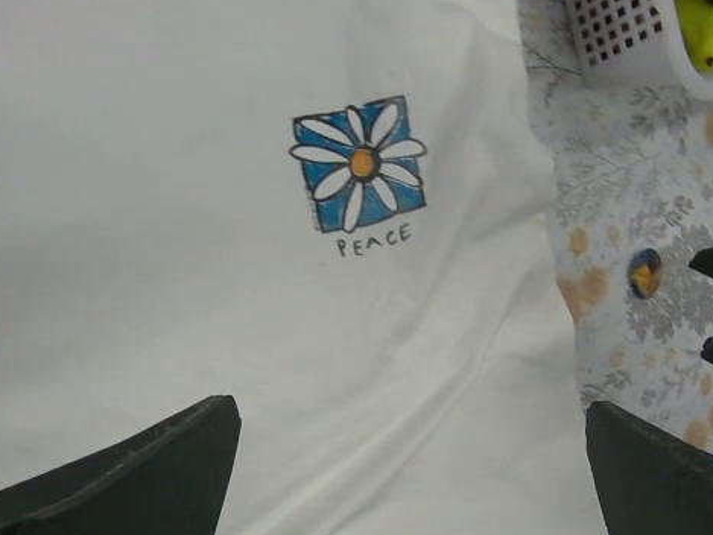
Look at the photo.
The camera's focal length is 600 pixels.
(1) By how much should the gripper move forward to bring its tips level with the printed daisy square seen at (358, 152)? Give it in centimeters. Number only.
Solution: 23.4
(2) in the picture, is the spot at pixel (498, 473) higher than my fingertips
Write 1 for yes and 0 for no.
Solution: 0
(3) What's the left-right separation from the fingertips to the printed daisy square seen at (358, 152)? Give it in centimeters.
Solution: left: 3.5
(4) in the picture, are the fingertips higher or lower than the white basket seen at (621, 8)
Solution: lower
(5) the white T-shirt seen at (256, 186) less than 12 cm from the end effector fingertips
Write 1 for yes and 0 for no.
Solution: 0
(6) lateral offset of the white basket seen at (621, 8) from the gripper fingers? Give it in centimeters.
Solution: right: 14.0
